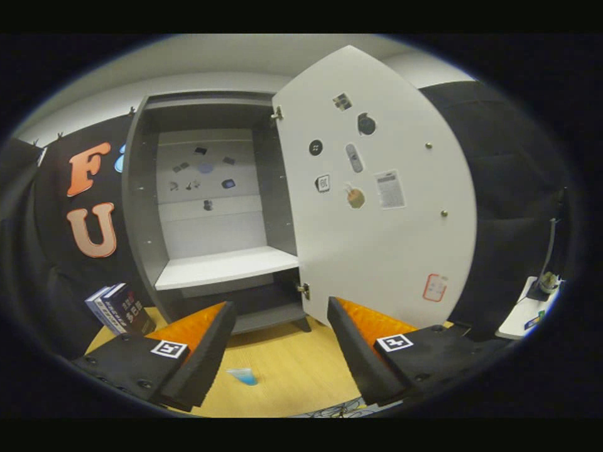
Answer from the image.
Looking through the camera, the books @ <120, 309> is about 35 centimetres away.
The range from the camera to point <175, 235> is 61 centimetres.
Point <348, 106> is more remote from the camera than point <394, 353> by 20 centimetres.
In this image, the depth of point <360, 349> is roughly 8 centimetres.
